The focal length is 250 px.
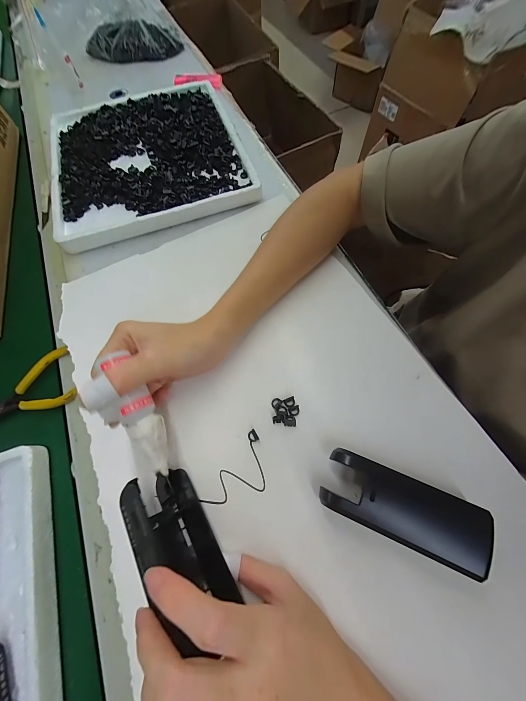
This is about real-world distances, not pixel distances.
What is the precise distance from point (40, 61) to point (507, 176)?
2.564 feet

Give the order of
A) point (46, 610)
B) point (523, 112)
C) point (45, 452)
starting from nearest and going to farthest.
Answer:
1. point (523, 112)
2. point (46, 610)
3. point (45, 452)

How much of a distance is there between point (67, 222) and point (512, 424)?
1.616 feet

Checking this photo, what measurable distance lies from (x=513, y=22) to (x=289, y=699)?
4.490 ft

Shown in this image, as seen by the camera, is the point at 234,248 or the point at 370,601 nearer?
the point at 370,601

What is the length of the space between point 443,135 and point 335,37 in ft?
5.778

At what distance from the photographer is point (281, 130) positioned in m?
0.699

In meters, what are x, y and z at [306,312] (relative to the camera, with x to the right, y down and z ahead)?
(0.046, -0.040, 0.265)

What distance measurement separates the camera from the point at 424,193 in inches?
8.12

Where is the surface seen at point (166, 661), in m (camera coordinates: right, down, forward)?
(-0.045, 0.144, 0.117)

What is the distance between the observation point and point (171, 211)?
29.9 cm

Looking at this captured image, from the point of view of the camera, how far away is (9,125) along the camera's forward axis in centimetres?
39.8

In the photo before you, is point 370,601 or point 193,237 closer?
point 370,601

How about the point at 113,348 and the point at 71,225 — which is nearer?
the point at 113,348

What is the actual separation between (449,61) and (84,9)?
3.233 feet

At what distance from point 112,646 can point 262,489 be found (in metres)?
0.149

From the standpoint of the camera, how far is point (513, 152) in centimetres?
16.3

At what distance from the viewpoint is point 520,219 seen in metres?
0.181

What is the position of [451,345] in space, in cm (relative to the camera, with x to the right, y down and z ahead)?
(18.3, -0.5, 24.4)

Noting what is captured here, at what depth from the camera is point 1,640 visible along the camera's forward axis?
178 millimetres

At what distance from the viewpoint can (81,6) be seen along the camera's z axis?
466 mm

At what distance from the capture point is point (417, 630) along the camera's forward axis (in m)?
0.173

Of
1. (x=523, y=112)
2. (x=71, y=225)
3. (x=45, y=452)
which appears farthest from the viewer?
(x=71, y=225)
